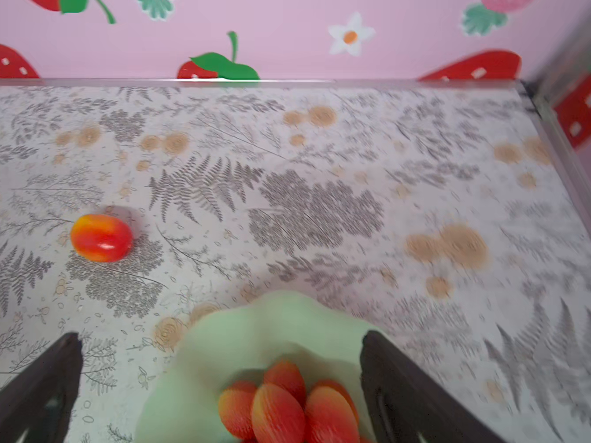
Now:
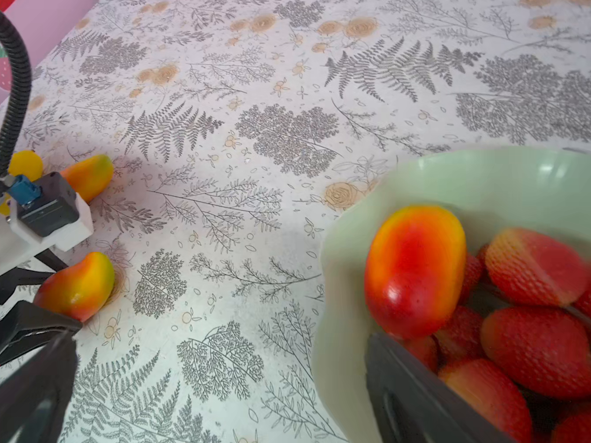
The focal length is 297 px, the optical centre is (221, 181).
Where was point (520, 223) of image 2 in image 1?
[284, 351]
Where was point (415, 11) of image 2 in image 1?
[216, 127]
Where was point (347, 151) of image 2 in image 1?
[171, 282]
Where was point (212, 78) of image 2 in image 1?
[38, 206]
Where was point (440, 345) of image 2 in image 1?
out of view
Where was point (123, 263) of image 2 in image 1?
out of view
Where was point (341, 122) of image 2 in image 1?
[165, 249]
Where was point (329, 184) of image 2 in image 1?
[158, 322]
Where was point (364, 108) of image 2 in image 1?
[183, 231]
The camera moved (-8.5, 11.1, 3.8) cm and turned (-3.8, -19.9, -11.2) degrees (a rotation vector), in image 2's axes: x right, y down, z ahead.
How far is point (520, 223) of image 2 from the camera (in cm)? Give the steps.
Match in image 1: (284, 351)
Lens distortion: small, but non-square pixels can throw off triangulation
Depth ≈ 19.7 cm
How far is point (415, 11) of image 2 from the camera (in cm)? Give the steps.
Match in image 1: (216, 127)
Lens distortion: small, but non-square pixels can throw off triangulation
Depth ≈ 37.6 cm
